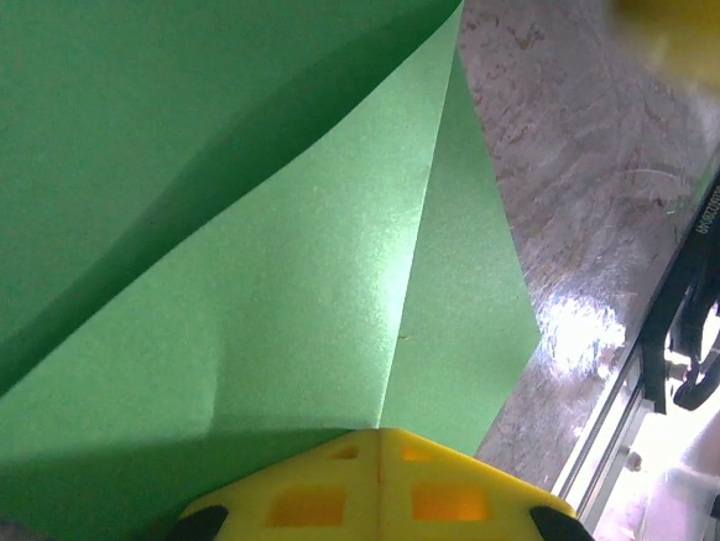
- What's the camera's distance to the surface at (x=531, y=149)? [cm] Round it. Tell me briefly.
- Depth: 12 centimeters.
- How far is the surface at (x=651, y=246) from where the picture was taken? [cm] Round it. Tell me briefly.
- That's 21 centimeters.
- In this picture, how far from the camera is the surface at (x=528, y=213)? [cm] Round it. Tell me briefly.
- About 12 centimeters.
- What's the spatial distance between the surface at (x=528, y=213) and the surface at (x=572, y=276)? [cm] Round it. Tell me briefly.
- Straight line: 4 centimeters.
